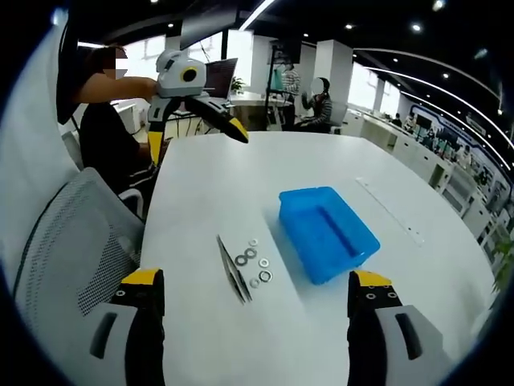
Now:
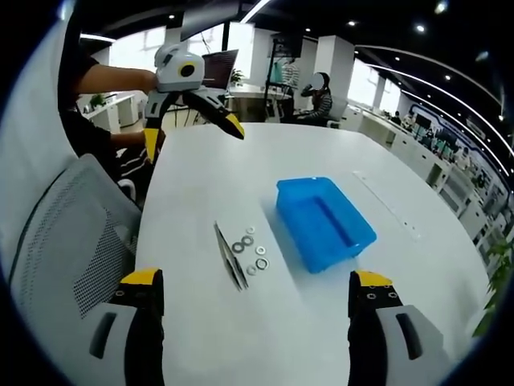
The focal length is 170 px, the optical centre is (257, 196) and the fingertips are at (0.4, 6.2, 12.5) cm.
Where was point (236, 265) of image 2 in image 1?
[239, 279]
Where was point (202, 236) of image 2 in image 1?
[205, 249]
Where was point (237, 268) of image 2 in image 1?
[240, 282]
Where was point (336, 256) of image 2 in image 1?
[339, 267]
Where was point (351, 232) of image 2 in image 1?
[354, 241]
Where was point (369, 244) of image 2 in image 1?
[372, 253]
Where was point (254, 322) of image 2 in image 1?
[257, 334]
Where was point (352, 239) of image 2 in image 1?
[356, 248]
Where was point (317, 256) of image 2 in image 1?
[321, 268]
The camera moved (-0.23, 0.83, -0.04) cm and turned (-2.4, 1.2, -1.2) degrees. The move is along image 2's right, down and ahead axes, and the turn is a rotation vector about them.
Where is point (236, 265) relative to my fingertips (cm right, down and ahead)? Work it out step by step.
Same point in image 1: (239, 279)
Lens distortion: small
Corrected for the turn = (239, 279) rotated by (2.4, -1.2, 1.2) degrees = (234, 270)
Disparity in y = 270 − 265 = 5 px, too small to triangulate
Depth by eye ≈ 22.4 cm
Right of the camera ≈ -3.0 cm
Down from the camera ≈ 9.8 cm
From the fingertips = (right, down, depth) − fingertips = (-3.0, 9.8, 22.4) − (0.4, 6.2, 12.5) = (-3.4, 3.6, 9.9) cm
Between the fingers? no
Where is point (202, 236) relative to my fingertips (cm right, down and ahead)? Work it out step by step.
Same point in image 1: (205, 249)
Lens distortion: small
Corrected for the turn = (205, 249) rotated by (2.4, -1.2, 1.2) degrees = (201, 240)
Disparity in y = 240 − 236 = 4 px, too small to triangulate
Depth by eye ≈ 25.5 cm
Right of the camera ≈ -8.7 cm
Down from the camera ≈ 6.3 cm
From the fingertips = (right, down, depth) − fingertips = (-8.7, 6.3, 25.5) − (0.4, 6.2, 12.5) = (-9.1, 0.1, 13.0) cm
Between the fingers? no
